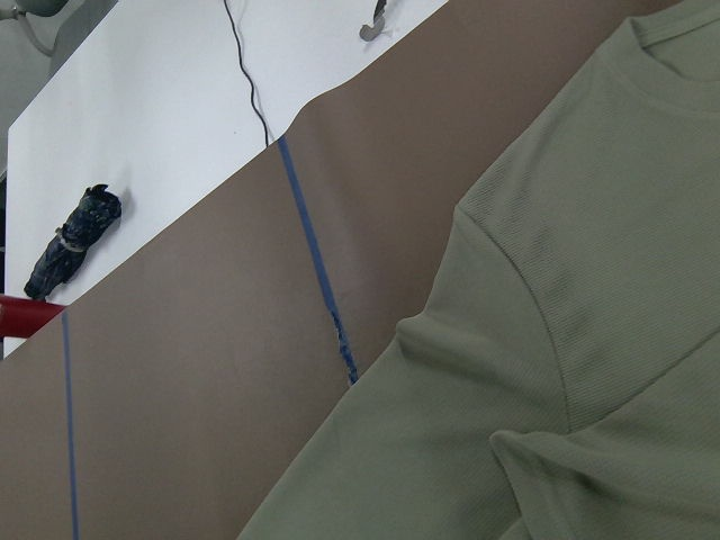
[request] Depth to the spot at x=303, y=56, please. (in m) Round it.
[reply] About 0.70 m.
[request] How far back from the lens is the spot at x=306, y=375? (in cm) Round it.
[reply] About 44 cm from the camera.
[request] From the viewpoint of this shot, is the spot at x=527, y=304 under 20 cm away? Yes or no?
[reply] no
